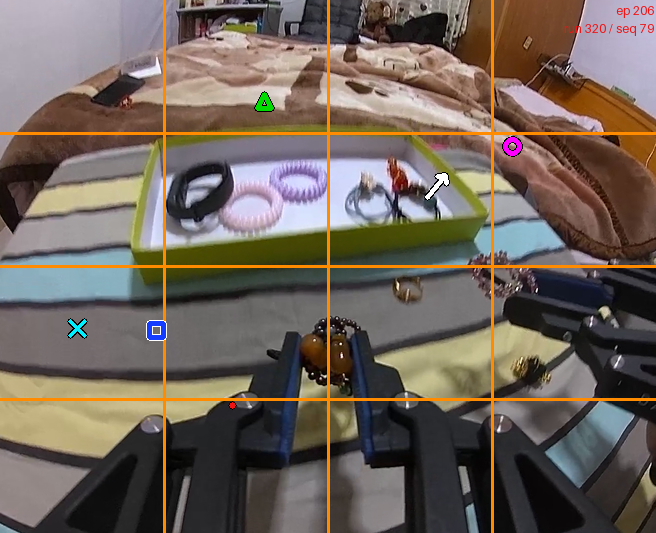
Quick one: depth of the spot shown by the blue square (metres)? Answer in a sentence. The image puts the spot shown by the blue square at a depth of 0.158 m.
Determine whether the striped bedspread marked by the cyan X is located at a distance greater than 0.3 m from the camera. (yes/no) no
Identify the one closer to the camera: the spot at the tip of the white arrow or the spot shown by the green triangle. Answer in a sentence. Depth-wise, of the spot at the tip of the white arrow and the spot shown by the green triangle, the nearer is the spot at the tip of the white arrow.
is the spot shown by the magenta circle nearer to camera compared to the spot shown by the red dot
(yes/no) no
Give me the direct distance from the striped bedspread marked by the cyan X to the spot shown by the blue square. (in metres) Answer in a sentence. From the striped bedspread marked by the cyan X to the spot shown by the blue square it is 0.058 m.
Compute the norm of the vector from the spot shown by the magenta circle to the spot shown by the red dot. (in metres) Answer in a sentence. Measured in 3D, the distance from the spot shown by the magenta circle to the spot shown by the red dot is 0.864 m.
